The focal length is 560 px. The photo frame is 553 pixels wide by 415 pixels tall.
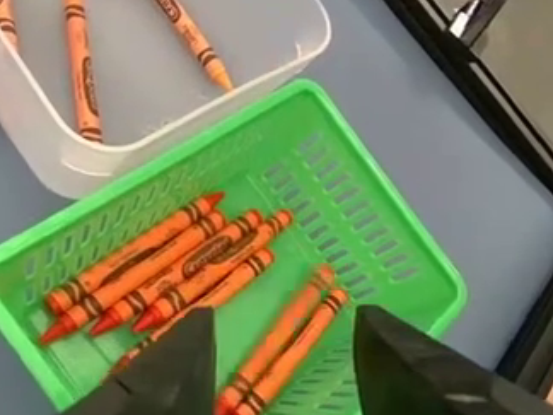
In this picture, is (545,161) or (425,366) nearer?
(425,366)

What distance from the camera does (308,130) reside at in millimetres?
241

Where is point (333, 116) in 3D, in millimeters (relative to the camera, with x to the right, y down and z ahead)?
(23, -37, 233)

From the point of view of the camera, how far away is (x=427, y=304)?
0.788 ft

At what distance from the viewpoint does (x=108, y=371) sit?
205 millimetres

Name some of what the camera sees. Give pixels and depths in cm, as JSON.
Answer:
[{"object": "green bin", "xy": [34, 304], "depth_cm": 19.6}]

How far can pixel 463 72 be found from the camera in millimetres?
362

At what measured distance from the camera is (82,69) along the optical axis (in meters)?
0.239

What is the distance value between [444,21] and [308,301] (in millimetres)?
214

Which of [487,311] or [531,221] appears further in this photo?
[531,221]

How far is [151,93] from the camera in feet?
0.854

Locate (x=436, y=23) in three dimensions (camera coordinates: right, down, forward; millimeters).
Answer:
(98, -114, 359)

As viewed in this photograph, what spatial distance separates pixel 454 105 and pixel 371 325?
0.965ft

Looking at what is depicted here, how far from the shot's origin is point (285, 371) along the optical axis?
23.4 cm

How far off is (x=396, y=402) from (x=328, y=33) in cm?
18.2

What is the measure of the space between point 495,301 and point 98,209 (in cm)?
23.8

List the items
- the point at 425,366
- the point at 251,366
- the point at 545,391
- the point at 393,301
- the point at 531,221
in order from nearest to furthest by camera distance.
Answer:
the point at 425,366
the point at 251,366
the point at 393,301
the point at 545,391
the point at 531,221

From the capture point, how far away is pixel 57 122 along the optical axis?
0.168 m
